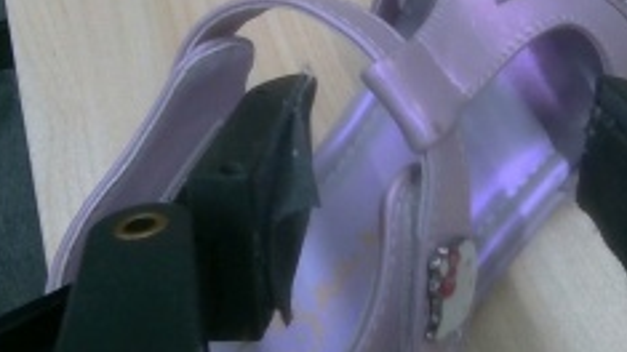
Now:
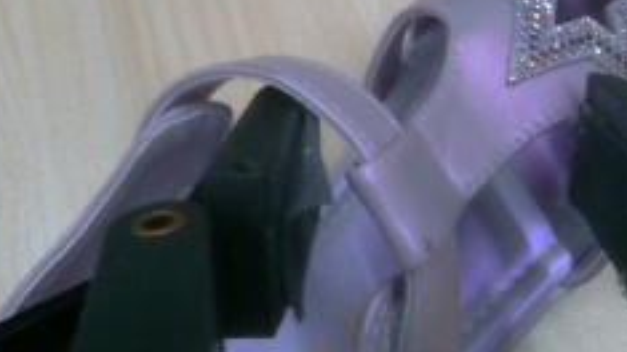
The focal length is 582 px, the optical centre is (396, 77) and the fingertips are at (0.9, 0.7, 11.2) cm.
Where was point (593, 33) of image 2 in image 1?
out of view
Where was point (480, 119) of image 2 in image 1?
[475, 33]
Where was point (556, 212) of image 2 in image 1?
[552, 124]
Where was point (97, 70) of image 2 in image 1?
[134, 22]
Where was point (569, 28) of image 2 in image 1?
out of view
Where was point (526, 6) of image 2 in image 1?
out of view
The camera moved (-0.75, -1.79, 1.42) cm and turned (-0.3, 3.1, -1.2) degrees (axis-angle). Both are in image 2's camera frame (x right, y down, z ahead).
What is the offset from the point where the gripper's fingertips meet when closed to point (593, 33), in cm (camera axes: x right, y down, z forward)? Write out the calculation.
Same point in image 1: out of view, so can't triangulate
Estimated depth ≈ 11.3 cm
Right of the camera = (x − centre x) × depth ÷ focal length = (593 − 396) × 11.3 ÷ 582 = 3.8 cm
Down from the camera = (y − centre y) × depth ÷ focal length = (33 − 77) × 11.3 ÷ 582 = -0.9 cm
From the fingertips = (right, down, depth) − fingertips = (3.8, -0.9, 11.3) − (0.9, 0.7, 11.2) = (2.9, -1.6, 0.1) cm
Would closing now pinch that exact spot? maybe
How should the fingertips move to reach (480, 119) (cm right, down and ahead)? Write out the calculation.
Same point in image 1: (475, 33)
Lens distortion: small
Without the rotation = (475, 33) rotated by (0.3, -3.1, 1.2) degrees = (444, 32)
Shift in y = 32 − 119 = -87 px
Pixels from centre = 32 − 77 = -45 px
Depth = (focal length × move down − pixels from centre × move ahead) ÷ shift = (582 × (-1.79) − (-45) × 1.42) ÷ (-87) = (-1041.78 − (-63.9)) ÷ (-87) = -977.88 ÷ (-87) = 11.2 cm
Right of the camera = (x − centre x) × depth ÷ focal length = (480 − 396) × 11.2 ÷ 582 = 1.6 cm
Down from the camera = (y − centre y) × depth ÷ focal length = (119 − 77) × 11.2 ÷ 582 = 0.8 cm
From the fingertips = (right, down, depth) − fingertips = (1.6, 0.8, 11.2) − (0.9, 0.7, 11.2) = (0.7, 0.1, 0.0) cm
Would closing now pinch that exact spot? yes
